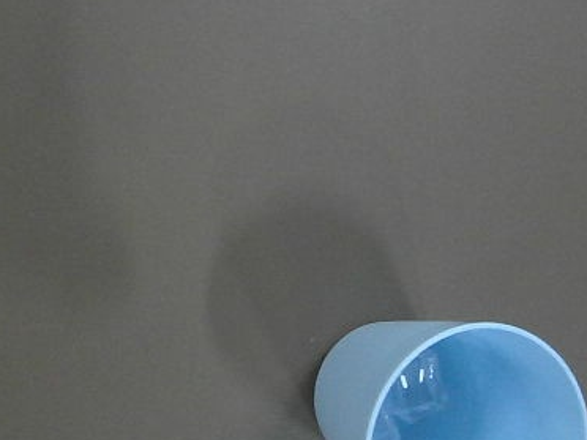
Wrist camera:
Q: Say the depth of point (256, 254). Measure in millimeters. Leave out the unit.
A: 287
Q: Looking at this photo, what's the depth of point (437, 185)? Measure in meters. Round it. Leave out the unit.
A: 0.31
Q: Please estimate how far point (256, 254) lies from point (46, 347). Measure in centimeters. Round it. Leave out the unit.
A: 8
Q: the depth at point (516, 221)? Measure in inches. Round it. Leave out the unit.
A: 13
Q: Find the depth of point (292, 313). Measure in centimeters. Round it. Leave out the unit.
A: 29
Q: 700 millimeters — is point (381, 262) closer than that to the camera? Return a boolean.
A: True
